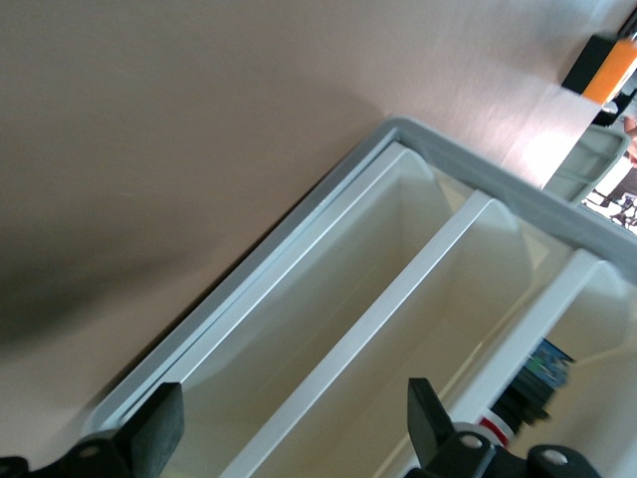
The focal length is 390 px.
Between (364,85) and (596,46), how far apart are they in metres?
0.490

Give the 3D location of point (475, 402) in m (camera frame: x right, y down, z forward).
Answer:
(0.080, 0.084, 0.201)

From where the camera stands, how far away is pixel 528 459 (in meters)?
0.099

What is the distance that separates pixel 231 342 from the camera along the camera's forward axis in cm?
23.5

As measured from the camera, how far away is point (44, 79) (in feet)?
0.365

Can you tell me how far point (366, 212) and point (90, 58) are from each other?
17.6cm

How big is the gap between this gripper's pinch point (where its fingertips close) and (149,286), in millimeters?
94

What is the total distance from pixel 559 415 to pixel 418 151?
0.690ft

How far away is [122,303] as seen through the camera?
0.192m

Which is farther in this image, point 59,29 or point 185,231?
point 185,231

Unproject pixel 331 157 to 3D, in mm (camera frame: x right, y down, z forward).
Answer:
(7, -55, 248)

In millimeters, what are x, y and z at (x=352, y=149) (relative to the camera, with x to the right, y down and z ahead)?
(21, -63, 259)

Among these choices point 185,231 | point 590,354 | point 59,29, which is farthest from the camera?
point 590,354

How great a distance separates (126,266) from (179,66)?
0.308ft

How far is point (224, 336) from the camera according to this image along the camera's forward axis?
0.754ft

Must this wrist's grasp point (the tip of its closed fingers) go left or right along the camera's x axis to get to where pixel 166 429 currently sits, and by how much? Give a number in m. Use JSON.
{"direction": "left", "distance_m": 0.044}

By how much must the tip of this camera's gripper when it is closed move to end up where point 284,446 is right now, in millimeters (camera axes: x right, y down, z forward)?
(-11, 51, 50)

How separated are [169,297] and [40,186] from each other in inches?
3.96

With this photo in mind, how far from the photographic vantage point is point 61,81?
4.51 inches

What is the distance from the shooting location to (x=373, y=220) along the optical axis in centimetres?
26.7

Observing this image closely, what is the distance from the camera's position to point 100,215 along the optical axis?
0.499 ft

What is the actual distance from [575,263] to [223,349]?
0.210m

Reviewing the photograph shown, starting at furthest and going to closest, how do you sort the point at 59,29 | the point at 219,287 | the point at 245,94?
1. the point at 219,287
2. the point at 245,94
3. the point at 59,29

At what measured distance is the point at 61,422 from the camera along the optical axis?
0.215 meters

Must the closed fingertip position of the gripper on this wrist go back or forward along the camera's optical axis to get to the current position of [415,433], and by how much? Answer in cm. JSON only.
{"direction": "back", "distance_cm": 2.7}

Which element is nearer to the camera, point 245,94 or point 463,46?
point 245,94

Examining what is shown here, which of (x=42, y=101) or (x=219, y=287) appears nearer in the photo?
(x=42, y=101)
